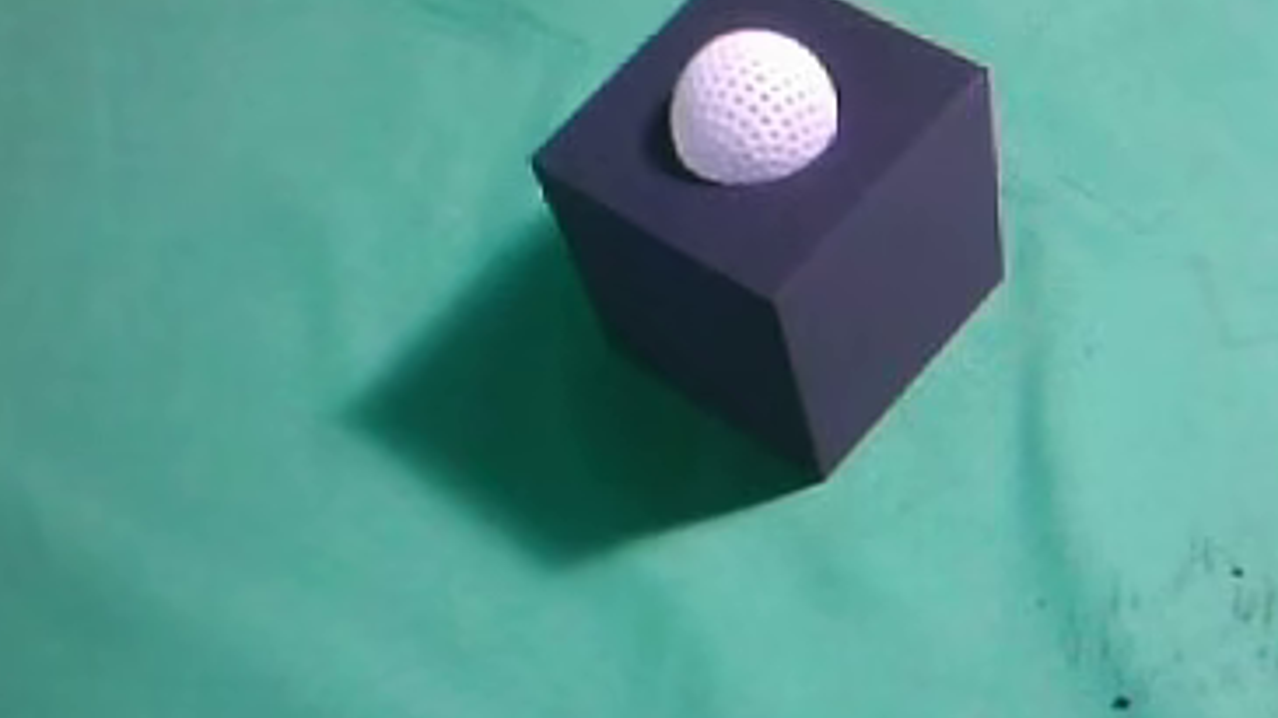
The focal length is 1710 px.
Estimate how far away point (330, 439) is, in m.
0.496
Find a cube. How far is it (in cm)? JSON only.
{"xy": [803, 264], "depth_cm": 38.2}
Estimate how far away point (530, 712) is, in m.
0.439
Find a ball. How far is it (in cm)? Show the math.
Pixel: (751, 106)
Endpoints: (670, 106), (838, 106)
Size in the image = 838 - 670 = 168 px
Actual size: about 3.9 cm
Distance from the camera = focal length * actual size / size in the image = 1710 * 3.9 / 168 = 39.7 cm
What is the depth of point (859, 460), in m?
0.462
